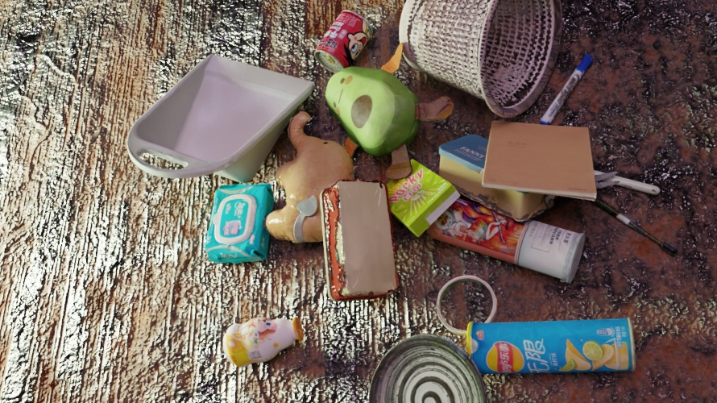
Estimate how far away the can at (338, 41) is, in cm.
127.5
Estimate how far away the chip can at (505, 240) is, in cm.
105.0
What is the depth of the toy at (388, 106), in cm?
116.6
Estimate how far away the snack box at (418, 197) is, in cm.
108.0
